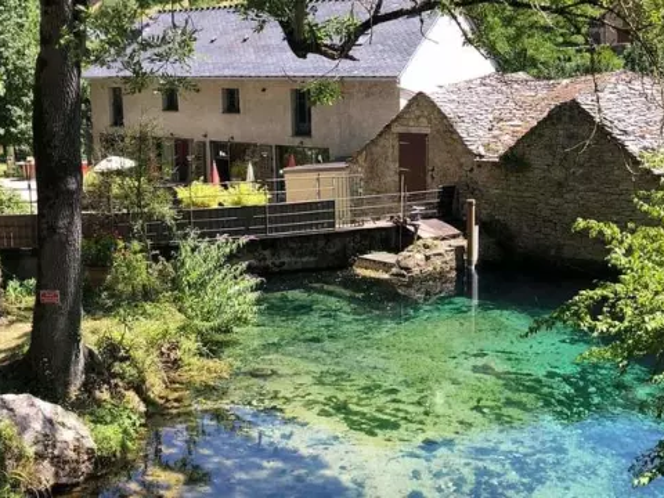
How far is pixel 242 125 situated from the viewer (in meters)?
32.1

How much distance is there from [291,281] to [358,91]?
29.8 ft

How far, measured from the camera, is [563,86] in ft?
82.8

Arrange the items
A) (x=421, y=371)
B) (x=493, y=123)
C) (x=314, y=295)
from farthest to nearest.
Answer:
(x=493, y=123), (x=314, y=295), (x=421, y=371)

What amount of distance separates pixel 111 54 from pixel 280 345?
8436 millimetres

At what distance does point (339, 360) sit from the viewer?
15231mm

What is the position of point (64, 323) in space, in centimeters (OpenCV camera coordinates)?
(-358, 99, 1078)

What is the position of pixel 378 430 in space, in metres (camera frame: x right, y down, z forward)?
(0.67, 2.64, 11.79)

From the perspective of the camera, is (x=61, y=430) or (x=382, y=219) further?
(x=382, y=219)

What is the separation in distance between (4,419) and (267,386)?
17.4ft

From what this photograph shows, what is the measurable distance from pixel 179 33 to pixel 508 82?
17.8 metres

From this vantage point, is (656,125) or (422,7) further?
(656,125)

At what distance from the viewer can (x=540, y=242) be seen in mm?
22633

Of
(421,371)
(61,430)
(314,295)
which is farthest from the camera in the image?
(314,295)

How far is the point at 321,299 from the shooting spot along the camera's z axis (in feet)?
65.5

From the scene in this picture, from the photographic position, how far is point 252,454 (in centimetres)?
1080

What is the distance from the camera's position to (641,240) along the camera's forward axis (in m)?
7.70

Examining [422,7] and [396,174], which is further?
[396,174]

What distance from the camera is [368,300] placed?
65.4 feet

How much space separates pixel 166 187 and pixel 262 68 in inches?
428

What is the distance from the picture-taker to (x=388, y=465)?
10545mm

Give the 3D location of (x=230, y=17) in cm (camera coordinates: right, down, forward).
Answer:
(-430, -979, 3421)

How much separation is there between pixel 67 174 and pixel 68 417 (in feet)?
10.1
